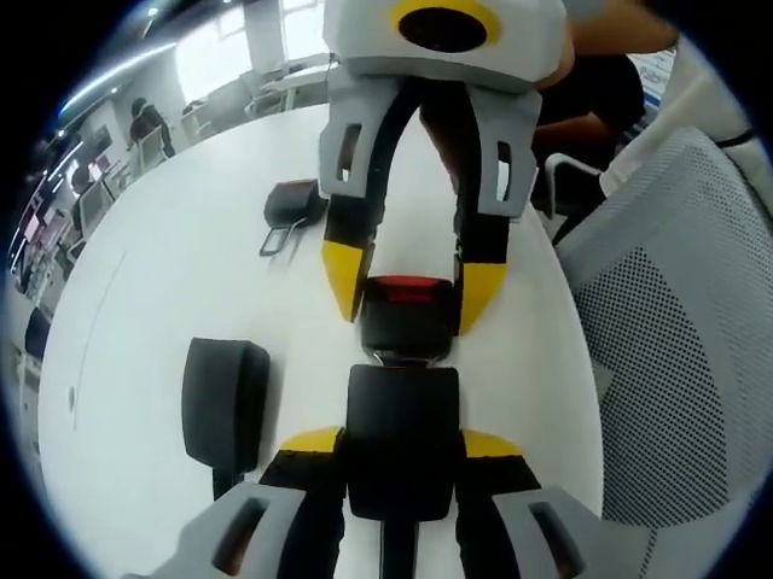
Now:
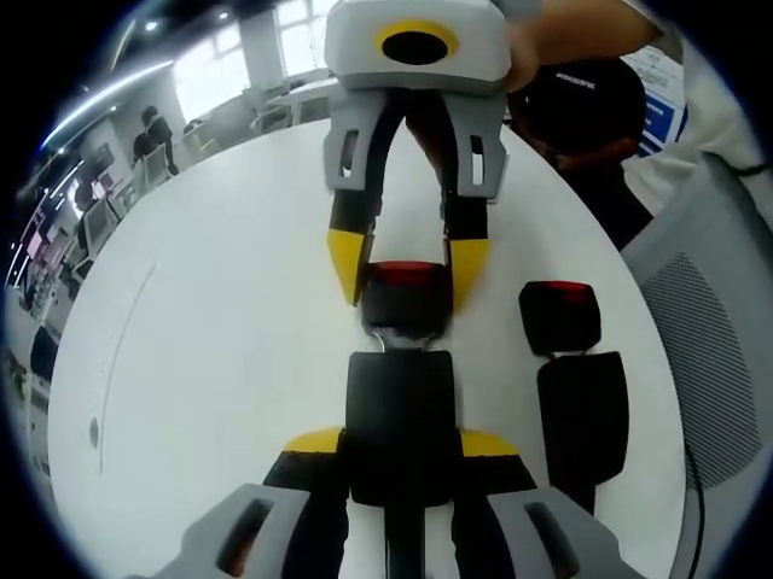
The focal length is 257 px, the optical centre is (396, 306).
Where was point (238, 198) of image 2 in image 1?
[191, 191]
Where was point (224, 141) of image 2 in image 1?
[219, 124]
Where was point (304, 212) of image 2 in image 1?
[228, 206]
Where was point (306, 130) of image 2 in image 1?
[269, 121]
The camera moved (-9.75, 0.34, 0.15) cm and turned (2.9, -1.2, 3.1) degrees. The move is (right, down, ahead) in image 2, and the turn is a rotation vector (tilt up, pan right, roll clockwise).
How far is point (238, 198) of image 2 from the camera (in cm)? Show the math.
Match in image 1: (191, 191)
Lens distortion: too large to triangulate
Depth by eye ≈ 27.4 cm
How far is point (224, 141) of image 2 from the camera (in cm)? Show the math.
Match in image 1: (219, 124)
Lens distortion: too large to triangulate
Depth by eye ≈ 163.7 cm
